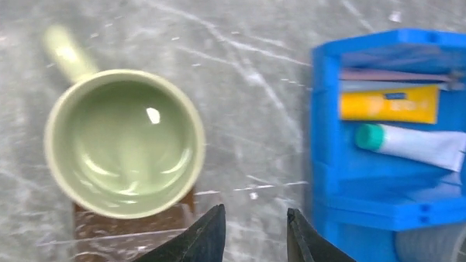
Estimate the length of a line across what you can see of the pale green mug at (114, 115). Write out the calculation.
Physical size ≈ 8.6 cm
Endpoints: (73, 199), (138, 70)
Size in pixels = √((138 − 73)² + (199 − 70)²) = 144 px
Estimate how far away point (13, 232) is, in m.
0.290
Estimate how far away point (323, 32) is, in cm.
35.7
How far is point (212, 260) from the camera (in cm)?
11.5
